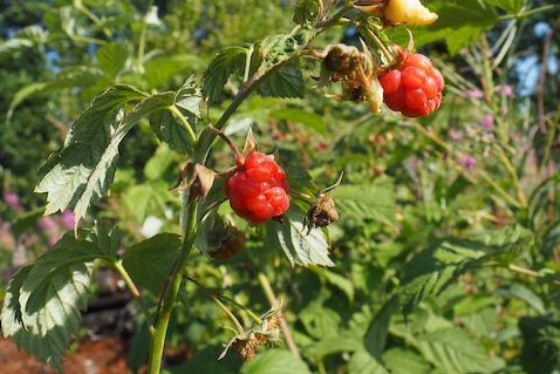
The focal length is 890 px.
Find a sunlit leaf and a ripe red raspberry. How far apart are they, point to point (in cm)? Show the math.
Sunlit leaf: pixel (54, 294), depth ≈ 21.8 cm
Ripe red raspberry: pixel (258, 189), depth ≈ 18.9 cm
Difference across the image ≈ 5.9 cm
Depth difference = 21.8 - 18.9 = 2.9 cm
Distance = sqrt(difference across the image^2 + depth difference^2) = sqrt(5.9^2 + 2.9^2) = 6.6 cm
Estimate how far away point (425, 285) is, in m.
0.282
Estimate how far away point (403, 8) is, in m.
0.185
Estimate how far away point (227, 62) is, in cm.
20.2
